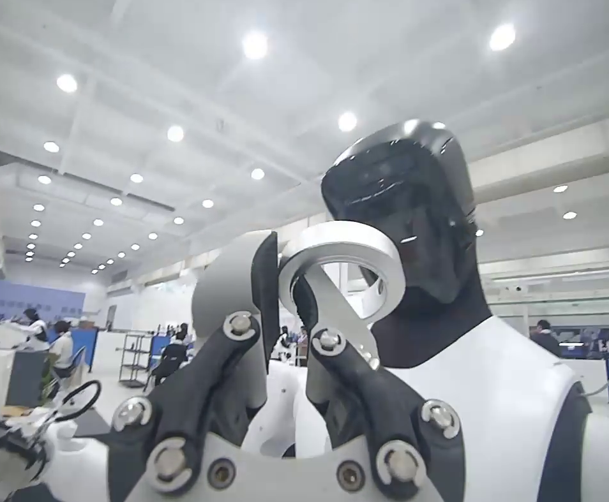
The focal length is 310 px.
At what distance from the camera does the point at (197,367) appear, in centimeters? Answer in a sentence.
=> The point at (197,367) sits 7.7 centimeters from the camera.
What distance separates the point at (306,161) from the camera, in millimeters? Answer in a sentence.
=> The estimated depth of the point at (306,161) from the camera is 5229 millimeters.
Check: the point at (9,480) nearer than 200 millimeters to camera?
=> no
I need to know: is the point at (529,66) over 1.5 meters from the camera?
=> yes
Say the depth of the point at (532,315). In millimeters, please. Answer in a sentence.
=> Seen from the camera, the point at (532,315) lies at a depth of 6374 millimeters.
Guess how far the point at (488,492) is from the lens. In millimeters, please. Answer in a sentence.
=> In camera coordinates, the point at (488,492) has a depth of 218 millimeters.
